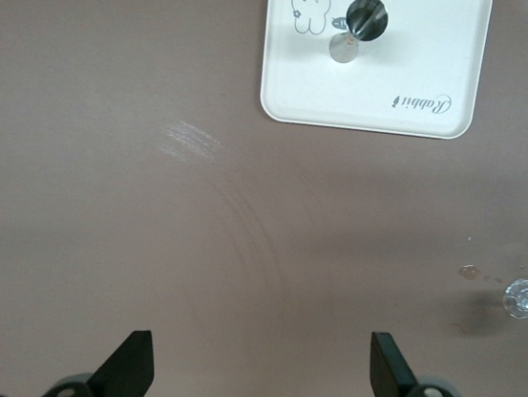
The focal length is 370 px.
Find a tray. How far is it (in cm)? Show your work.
Location: (425, 66)
Edges: (264, 43), (481, 61)
Span in pixels = sqrt((481 - 264)^2 + (61 - 43)^2) = 218 px
True span: about 31.1 cm
Distance from the camera = focal length * true span / span in pixels = 370 * 31.1 / 218 = 52.8 cm
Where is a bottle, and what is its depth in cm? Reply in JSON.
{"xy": [365, 18], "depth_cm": 40.2}
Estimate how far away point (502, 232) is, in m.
0.58
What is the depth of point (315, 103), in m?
0.52
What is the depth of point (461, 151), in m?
0.55
